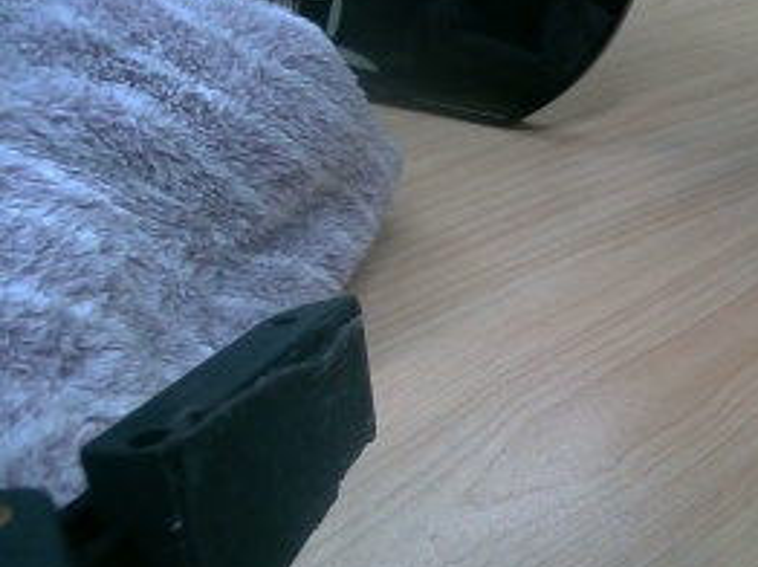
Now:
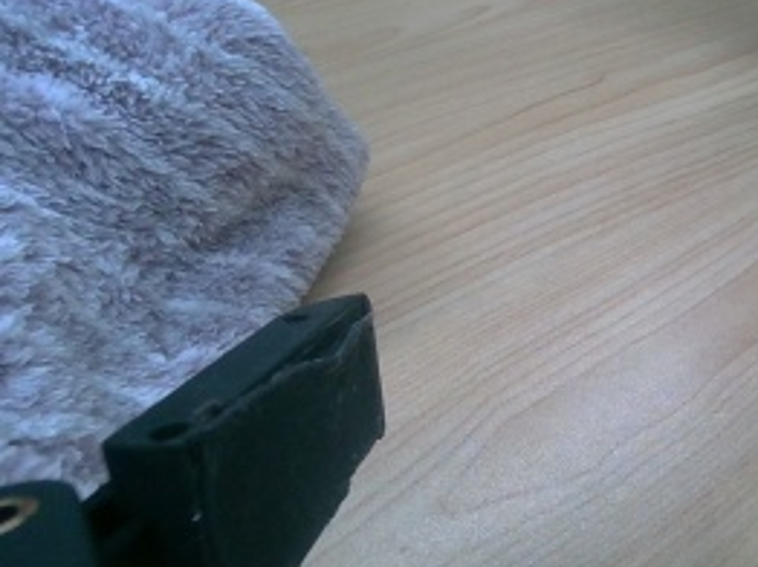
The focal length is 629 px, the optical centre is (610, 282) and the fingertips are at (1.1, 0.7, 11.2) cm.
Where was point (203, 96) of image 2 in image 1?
[263, 108]
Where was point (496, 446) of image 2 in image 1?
[519, 444]
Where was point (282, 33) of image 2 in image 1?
[334, 51]
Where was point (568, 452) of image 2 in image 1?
[588, 451]
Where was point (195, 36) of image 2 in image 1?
[257, 52]
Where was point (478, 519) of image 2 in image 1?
[504, 510]
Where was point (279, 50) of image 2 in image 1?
[331, 67]
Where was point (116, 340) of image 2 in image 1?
[172, 332]
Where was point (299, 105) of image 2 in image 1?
[346, 118]
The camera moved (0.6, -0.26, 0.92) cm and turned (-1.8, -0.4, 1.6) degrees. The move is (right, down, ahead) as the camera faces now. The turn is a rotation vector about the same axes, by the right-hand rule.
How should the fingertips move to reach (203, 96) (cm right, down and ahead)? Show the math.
Same point in image 1: (263, 108)
Lens distortion: small
With the camera's turn undone = (263, 108) rotated by (1.8, 0.4, -1.6) degrees = (261, 97)
Parallax in x = 261 − 203 = 58 px
Pixels from centre = 261 − 610 = -349 px
Depth = (focal length × move right − pixels from centre × move ahead) ÷ parallax = (629 × 0.6 − (-349) × 0.92) ÷ 58 = (377.4 − (-321.08)) ÷ 58 = 698.48 ÷ 58 = 12.0 cm
Right of the camera = (x − centre x) × depth ÷ focal length = (203 − 610) × 12.0 ÷ 629 = -7.8 cm
Down from the camera = (y − centre y) × depth ÷ focal length = (96 − 282) × 12.0 ÷ 629 = -3.5 cm
Offset = (right, down, depth) − fingertips = (-7.8, -3.5, 12.0) − (1.1, 0.7, 11.2) = (-8.9, -4.2, 0.8) cm
Would the fingertips close on that exact spot? no
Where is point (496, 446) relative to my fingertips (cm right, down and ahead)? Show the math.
Same point in image 1: (519, 444)
Lens distortion: small
With the camera's turn undone = (519, 444) rotated by (1.8, 0.4, -1.6) degrees = (528, 425)
Parallax in x = 528 − 496 = 32 px
Pixels from centre = 528 − 610 = -82 px
Depth = (focal length × move right − pixels from centre × move ahead) ÷ parallax = (629 × 0.6 − (-82) × 0.92) ÷ 32 = (377.4 − (-75.44)) ÷ 32 = 452.84 ÷ 32 = 14.2 cm
Right of the camera = (x − centre x) × depth ÷ focal length = (496 − 610) × 14.2 ÷ 629 = -2.6 cm
Down from the camera = (y − centre y) × depth ÷ focal length = (446 − 282) × 14.2 ÷ 629 = 3.7 cm
Offset = (right, down, depth) − fingertips = (-2.6, 3.7, 14.2) − (1.1, 0.7, 11.2) = (-3.7, 3.0, 3.0) cm
Would the fingertips close on that exact spot? no
